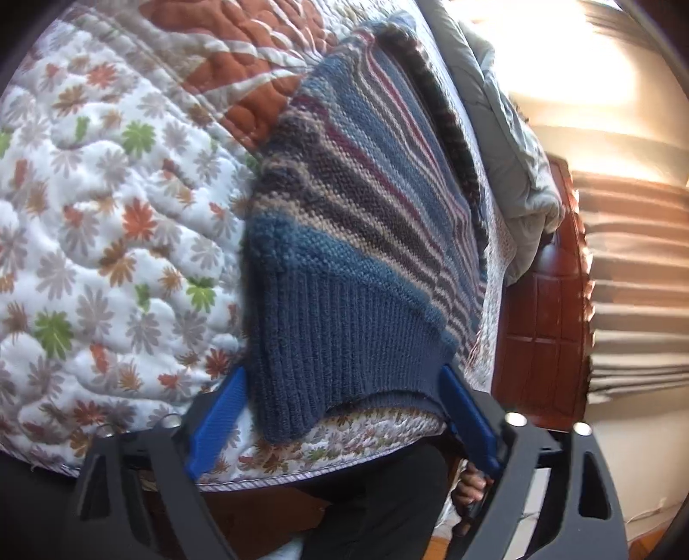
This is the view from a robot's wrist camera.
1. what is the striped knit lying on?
a floral quilted bedspread
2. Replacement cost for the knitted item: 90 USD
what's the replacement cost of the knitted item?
The replacement cost is 90 USD.
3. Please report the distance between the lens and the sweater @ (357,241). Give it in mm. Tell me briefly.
Maybe 158 mm.
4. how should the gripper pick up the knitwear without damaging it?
Pinch a thick fold gently and lift slowly so the yarn doesn't snag or stretch.
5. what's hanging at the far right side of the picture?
a curtain
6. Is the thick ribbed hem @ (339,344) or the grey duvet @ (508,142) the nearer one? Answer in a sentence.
The closer one is the thick ribbed hem.
